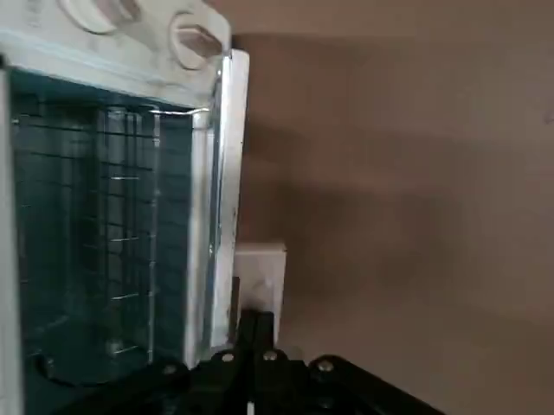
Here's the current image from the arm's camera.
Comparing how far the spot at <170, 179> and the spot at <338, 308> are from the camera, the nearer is the spot at <170, 179>.
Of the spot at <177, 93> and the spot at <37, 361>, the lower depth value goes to the spot at <177, 93>.
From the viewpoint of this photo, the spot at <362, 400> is 3 inches away.
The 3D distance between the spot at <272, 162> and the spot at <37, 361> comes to 8 inches.
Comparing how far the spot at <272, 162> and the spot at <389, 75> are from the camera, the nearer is the spot at <389, 75>.
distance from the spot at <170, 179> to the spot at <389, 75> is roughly 7 inches
